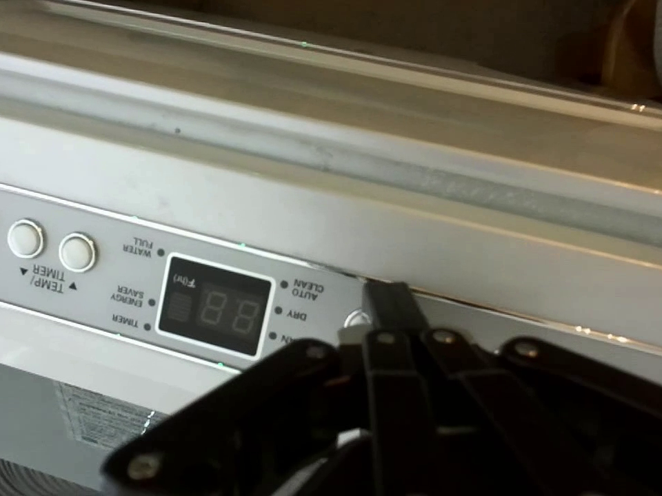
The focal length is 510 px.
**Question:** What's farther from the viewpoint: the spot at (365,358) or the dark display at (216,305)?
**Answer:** The dark display at (216,305)

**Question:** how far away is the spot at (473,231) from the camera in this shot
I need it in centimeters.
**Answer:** 17.7 cm

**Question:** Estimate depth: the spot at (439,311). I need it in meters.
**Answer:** 0.181 m

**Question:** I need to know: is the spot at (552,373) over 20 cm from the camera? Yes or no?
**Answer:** No

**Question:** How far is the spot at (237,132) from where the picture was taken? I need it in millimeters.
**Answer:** 195 mm

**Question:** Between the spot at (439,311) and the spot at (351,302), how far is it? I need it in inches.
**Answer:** 1.2 in

